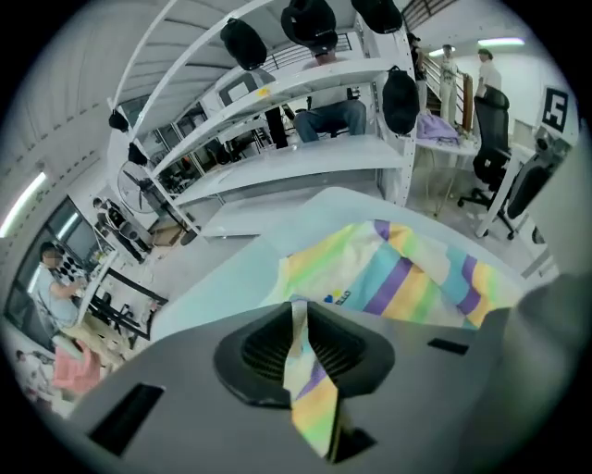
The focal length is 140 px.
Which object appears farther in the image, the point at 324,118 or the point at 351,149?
the point at 324,118

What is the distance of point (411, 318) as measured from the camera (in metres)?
0.129

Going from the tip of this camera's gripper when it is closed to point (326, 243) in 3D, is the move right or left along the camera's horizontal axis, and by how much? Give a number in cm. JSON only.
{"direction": "right", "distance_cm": 4.2}

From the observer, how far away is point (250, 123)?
1.586m

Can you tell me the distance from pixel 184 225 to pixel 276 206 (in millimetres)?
1949

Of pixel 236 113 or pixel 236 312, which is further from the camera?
pixel 236 113

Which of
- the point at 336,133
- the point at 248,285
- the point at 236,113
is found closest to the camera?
the point at 248,285

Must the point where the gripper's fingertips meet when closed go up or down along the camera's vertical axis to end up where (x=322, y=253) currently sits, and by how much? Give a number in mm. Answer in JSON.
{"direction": "up", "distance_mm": 25}

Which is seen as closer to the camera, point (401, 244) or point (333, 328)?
point (333, 328)

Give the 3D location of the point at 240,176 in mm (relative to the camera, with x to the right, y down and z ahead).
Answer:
(-385, -406, 866)

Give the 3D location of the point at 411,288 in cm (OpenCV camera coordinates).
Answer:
(15.7, 7.2, 15.3)

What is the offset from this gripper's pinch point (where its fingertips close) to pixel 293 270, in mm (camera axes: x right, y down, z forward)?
(-13, 2, 106)

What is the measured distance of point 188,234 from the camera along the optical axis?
1.888 metres

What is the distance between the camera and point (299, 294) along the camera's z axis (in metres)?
0.193

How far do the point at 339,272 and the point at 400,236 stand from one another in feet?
0.344

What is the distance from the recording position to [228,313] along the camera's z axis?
20.9 centimetres

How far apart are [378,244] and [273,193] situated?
1.481 m

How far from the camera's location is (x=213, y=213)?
202.2 centimetres

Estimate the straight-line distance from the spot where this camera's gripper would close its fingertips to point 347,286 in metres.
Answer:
0.098

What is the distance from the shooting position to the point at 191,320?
211 mm

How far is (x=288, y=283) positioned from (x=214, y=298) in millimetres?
159

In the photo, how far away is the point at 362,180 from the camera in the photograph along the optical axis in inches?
48.38

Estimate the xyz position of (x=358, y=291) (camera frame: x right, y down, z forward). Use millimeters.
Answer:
(85, 76, 175)

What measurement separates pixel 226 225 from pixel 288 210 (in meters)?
0.714

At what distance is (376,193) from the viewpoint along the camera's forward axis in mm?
1084

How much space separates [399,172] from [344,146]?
0.363m

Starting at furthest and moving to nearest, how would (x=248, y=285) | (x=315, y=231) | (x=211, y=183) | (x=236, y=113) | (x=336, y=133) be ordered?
(x=336, y=133) → (x=211, y=183) → (x=236, y=113) → (x=315, y=231) → (x=248, y=285)
